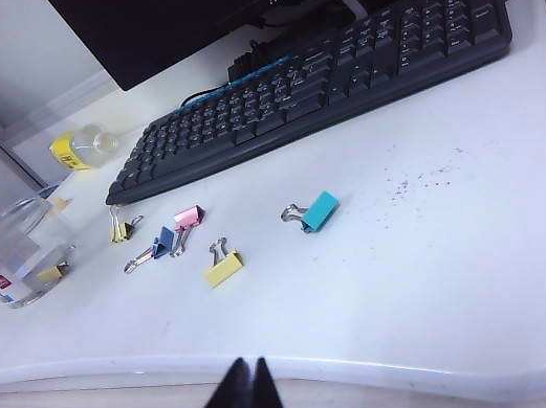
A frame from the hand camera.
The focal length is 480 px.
### Moving forward 10 cm along where it's aimed, does the hand stay short of the blue clip @ x=162, y=243? True or false?
true

### Q: lateral offset of the keyboard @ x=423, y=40 from the end effector's fingertips.
Something like 10.0 cm to the right.

### how much further forward from the gripper tips to the keyboard
About 31.6 cm.

